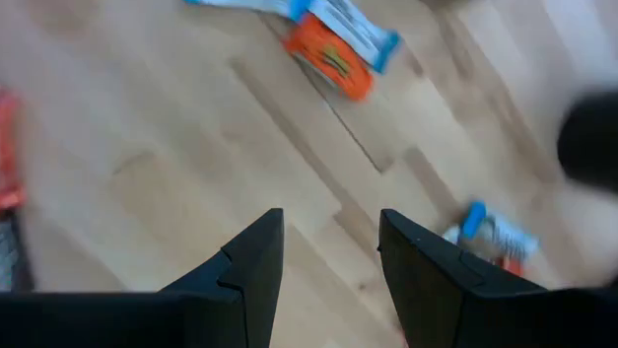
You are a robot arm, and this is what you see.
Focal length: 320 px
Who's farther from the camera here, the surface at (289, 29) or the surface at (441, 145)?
the surface at (441, 145)
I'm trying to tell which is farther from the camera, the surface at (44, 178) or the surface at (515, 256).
the surface at (515, 256)
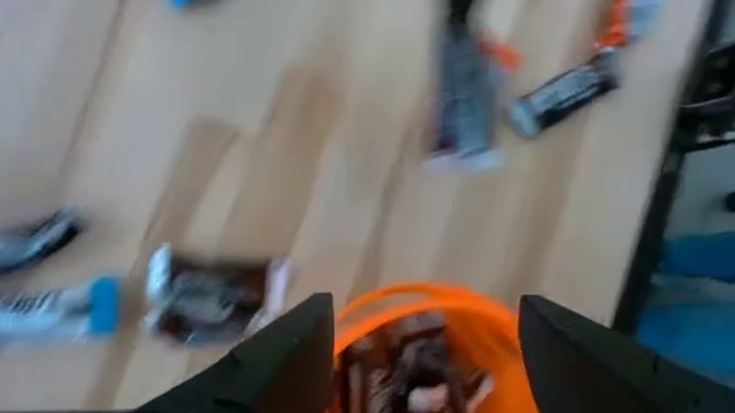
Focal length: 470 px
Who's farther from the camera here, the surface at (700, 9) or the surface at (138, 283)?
the surface at (700, 9)
